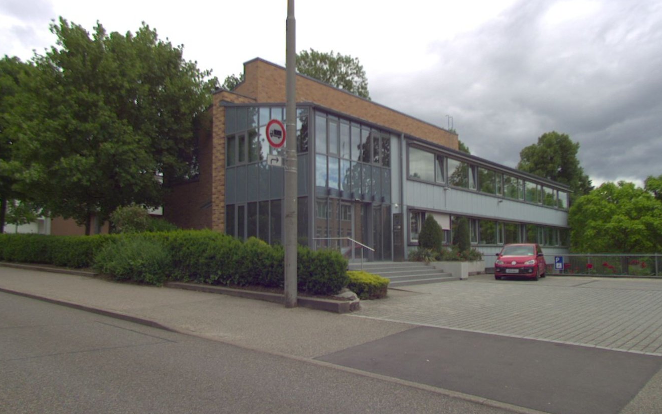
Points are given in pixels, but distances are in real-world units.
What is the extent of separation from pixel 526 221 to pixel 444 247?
13.9m

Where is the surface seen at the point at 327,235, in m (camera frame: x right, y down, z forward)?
(-0.14, 1.03, 18.44)

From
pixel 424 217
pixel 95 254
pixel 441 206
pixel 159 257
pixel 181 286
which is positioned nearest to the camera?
pixel 181 286

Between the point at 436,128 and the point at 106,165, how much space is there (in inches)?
886

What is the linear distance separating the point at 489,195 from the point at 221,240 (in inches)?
829

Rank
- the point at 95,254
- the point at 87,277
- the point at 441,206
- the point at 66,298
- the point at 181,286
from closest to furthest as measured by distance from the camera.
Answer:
the point at 66,298, the point at 181,286, the point at 87,277, the point at 95,254, the point at 441,206

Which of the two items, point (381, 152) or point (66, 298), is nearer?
point (66, 298)

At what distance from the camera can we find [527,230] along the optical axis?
3443cm

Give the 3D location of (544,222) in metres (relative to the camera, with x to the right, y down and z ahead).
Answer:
(15.80, 1.10, 37.56)

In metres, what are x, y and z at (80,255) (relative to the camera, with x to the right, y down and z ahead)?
(-9.21, 1.75, 18.27)

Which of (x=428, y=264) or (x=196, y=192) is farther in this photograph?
(x=196, y=192)

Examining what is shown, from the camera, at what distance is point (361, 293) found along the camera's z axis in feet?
40.1

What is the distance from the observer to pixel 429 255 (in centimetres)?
2113

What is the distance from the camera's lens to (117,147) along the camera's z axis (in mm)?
20407

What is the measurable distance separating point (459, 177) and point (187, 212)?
1550 cm

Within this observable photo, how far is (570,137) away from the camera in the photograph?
5653 cm

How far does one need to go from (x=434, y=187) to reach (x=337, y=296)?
15375 millimetres

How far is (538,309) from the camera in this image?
35.5 ft

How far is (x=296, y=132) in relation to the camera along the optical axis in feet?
34.8

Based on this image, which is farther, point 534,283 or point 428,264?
point 428,264

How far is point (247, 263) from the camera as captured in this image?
12136 mm

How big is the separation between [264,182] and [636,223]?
30098mm

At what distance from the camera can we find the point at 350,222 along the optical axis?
2010 centimetres
